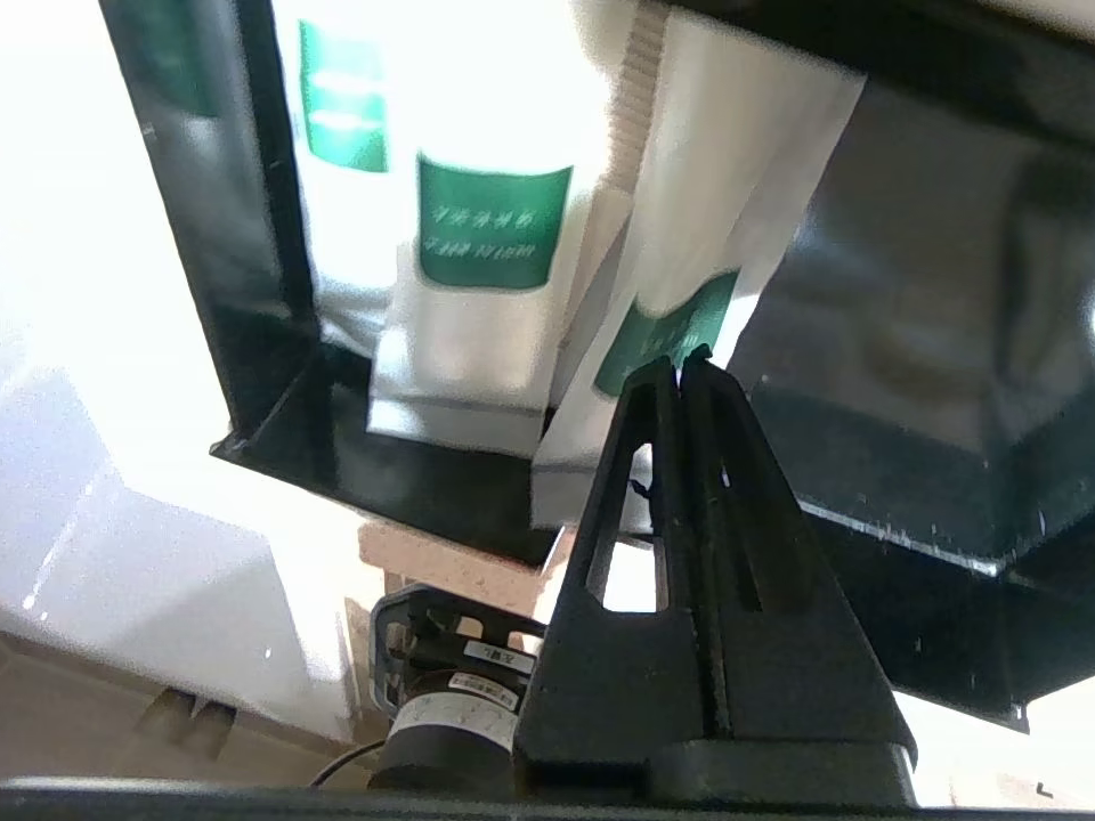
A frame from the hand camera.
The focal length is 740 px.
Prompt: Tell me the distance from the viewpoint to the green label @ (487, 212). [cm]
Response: 12.8 cm.

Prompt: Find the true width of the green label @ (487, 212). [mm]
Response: 24 mm.

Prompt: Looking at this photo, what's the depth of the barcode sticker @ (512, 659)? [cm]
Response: 42.6 cm.

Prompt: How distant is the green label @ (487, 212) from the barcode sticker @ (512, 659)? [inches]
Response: 13.7 in.

